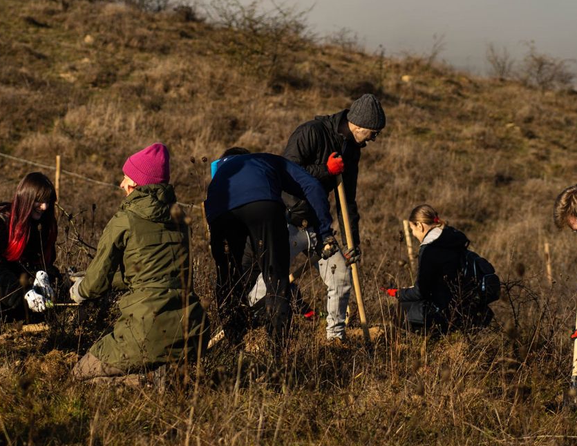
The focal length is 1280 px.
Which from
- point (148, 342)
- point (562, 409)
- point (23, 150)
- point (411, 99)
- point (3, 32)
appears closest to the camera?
point (148, 342)

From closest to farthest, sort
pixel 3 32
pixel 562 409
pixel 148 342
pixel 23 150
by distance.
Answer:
pixel 148 342 → pixel 562 409 → pixel 23 150 → pixel 3 32

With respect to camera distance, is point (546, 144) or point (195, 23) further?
point (195, 23)

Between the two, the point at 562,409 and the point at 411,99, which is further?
the point at 411,99

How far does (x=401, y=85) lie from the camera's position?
4129 cm

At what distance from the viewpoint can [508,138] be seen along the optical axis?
35.7m

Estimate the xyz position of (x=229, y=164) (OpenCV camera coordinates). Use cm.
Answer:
(-38, -38, 832)

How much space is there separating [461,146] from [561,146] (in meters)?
4.58

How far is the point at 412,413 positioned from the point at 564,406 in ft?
2.98

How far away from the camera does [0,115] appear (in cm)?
2436

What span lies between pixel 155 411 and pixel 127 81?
25.1m

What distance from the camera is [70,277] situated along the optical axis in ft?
25.5

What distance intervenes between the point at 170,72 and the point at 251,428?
26.6m

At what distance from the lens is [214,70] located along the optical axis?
34.1m

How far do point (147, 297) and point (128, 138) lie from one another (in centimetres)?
1873

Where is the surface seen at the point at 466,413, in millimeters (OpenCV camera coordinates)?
(991, 1062, 7121)

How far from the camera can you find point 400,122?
34414 millimetres

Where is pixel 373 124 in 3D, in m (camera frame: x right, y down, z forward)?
(0.62, -0.72, 9.32)

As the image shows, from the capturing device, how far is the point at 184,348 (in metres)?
6.16

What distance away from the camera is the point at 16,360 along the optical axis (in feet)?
25.0

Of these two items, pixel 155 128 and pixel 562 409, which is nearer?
pixel 562 409

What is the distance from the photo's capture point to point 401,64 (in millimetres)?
46611

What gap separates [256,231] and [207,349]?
0.84 meters
